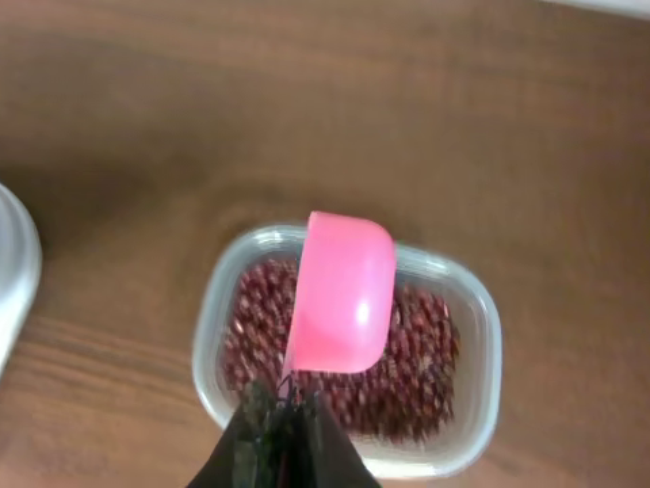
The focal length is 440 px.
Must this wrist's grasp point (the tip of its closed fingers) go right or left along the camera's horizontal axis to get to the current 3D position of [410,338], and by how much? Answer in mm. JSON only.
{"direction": "right", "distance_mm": 58}

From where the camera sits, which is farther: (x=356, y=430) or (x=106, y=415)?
(x=106, y=415)

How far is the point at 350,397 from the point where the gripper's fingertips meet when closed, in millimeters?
170

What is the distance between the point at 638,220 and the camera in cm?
36.6

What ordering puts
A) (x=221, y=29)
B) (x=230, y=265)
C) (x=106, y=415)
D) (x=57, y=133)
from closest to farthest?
(x=230, y=265)
(x=106, y=415)
(x=57, y=133)
(x=221, y=29)

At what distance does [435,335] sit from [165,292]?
182 millimetres

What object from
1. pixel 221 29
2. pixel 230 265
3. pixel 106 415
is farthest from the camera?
pixel 221 29

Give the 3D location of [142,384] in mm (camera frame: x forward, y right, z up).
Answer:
(281, -120, -93)

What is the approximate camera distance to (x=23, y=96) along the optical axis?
1.114 feet

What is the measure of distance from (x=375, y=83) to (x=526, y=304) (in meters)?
0.215

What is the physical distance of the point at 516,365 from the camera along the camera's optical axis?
0.315 m

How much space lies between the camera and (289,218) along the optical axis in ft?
1.087

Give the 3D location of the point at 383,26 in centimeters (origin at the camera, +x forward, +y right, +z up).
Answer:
(40.4, 5.3, 19.8)

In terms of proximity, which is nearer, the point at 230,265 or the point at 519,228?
the point at 230,265

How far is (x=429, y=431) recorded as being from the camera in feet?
0.815

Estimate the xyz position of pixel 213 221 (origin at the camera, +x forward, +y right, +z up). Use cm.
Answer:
(32.4, -8.4, 1.7)

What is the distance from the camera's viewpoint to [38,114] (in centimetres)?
33.6

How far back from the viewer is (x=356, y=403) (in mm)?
254

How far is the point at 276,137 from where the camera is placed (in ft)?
1.160

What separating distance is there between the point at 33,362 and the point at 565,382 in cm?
36.2

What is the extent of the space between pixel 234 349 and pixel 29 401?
0.485 ft

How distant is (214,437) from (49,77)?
0.315 meters

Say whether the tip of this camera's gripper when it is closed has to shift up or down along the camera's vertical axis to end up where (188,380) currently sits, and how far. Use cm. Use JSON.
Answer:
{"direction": "down", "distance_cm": 5.6}

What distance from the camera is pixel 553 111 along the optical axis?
393mm

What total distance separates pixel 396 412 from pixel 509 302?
0.132 metres

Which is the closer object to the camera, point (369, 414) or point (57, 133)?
point (369, 414)

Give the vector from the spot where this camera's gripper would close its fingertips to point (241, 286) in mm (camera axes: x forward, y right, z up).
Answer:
(162, -42, 10)
